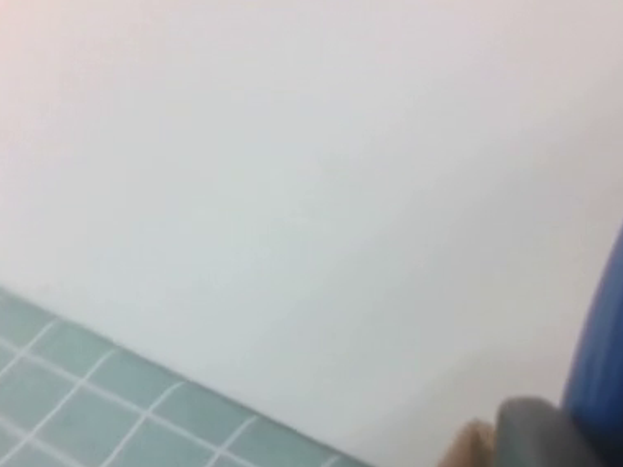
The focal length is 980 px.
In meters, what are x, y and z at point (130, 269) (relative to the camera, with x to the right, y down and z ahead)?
(-0.112, 0.022, 0.605)

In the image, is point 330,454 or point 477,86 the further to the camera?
point 330,454

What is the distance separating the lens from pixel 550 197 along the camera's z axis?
0.411 metres

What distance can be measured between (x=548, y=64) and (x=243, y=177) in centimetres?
17.5

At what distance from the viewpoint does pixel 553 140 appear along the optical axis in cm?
39.3

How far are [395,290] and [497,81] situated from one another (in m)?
0.134

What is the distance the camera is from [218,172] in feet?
1.646

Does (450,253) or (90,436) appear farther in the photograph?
(90,436)

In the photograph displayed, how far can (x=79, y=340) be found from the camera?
30.80 inches

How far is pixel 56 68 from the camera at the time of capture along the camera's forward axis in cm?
52.3

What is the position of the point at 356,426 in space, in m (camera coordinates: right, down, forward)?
(0.027, 0.114, 0.582)

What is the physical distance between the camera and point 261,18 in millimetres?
426

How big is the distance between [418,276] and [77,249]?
0.830 ft

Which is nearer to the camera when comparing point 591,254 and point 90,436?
point 591,254

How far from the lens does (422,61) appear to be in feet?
1.312

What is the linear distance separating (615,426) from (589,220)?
1.036 feet

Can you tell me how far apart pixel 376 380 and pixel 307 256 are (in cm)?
8.7

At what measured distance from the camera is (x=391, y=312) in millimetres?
499

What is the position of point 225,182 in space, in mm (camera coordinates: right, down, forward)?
(-44, -26, 504)

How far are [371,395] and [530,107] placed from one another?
0.220 meters

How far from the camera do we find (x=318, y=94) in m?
0.437
